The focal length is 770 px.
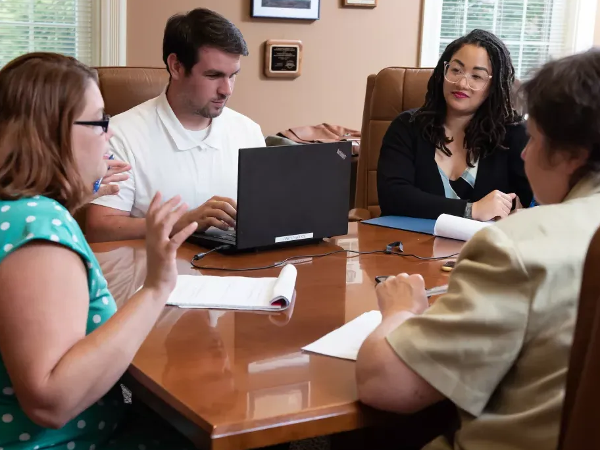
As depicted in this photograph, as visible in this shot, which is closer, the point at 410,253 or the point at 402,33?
the point at 410,253

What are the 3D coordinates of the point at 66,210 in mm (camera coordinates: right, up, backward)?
(-347, 21, -1134)

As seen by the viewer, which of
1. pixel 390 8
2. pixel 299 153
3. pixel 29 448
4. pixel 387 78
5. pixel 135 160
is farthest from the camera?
pixel 390 8

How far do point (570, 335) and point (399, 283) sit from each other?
0.33m

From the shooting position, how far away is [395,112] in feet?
9.69

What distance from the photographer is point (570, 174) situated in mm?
1067

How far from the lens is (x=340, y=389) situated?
109 cm

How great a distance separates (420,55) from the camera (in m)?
4.40

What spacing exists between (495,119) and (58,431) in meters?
1.74

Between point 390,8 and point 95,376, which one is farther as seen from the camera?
point 390,8

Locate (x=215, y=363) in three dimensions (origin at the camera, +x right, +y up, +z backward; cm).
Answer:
(-13, -21, -116)

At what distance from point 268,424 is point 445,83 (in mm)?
1743

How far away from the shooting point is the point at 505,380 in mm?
1046

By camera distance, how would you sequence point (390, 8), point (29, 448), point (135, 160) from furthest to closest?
point (390, 8) → point (135, 160) → point (29, 448)

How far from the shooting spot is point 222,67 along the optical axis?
7.67ft

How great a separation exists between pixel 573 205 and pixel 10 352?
0.77 metres

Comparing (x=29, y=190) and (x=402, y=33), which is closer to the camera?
(x=29, y=190)

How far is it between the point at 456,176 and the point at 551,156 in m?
1.43

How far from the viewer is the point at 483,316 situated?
0.97 metres

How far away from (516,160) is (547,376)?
5.15ft

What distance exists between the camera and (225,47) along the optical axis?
7.60 ft

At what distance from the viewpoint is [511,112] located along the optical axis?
97.8 inches

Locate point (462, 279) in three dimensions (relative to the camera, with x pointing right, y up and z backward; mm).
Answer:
(212, -72, -1009)
